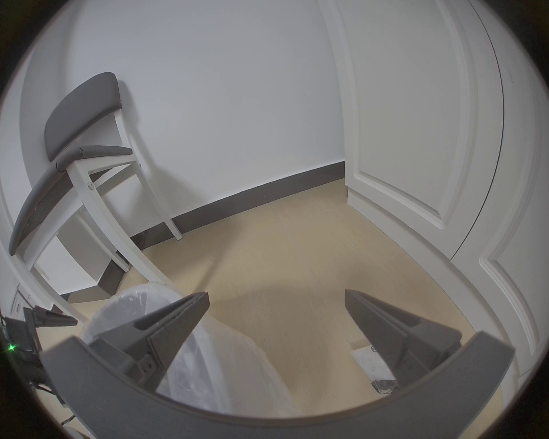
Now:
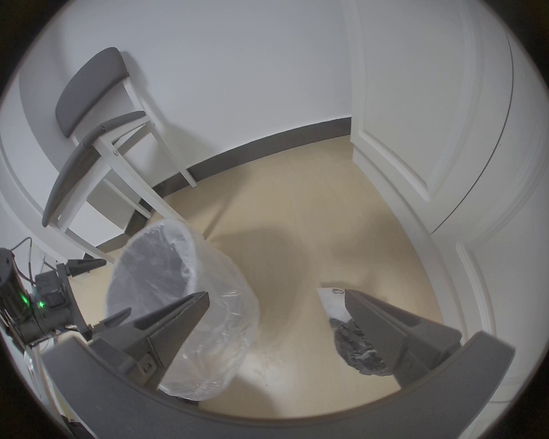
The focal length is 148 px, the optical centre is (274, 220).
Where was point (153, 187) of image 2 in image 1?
[132, 237]
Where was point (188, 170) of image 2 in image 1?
[173, 220]
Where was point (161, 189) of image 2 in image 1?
[142, 240]
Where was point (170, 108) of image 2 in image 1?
[159, 150]
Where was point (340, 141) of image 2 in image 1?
[333, 187]
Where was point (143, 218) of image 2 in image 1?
[120, 271]
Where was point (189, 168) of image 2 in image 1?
[174, 218]
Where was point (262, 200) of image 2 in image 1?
[261, 255]
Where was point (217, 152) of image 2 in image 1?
[205, 202]
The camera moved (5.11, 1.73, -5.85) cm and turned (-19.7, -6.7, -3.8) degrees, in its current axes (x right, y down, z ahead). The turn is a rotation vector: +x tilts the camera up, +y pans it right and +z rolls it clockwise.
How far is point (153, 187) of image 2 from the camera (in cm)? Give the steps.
Same point in image 1: (132, 237)
Lens distortion: too large to triangulate
Estimated depth ~ 68.7 cm
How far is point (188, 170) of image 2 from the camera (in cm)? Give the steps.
Same point in image 1: (173, 220)
Lens distortion: too large to triangulate
Estimated depth ~ 66.3 cm
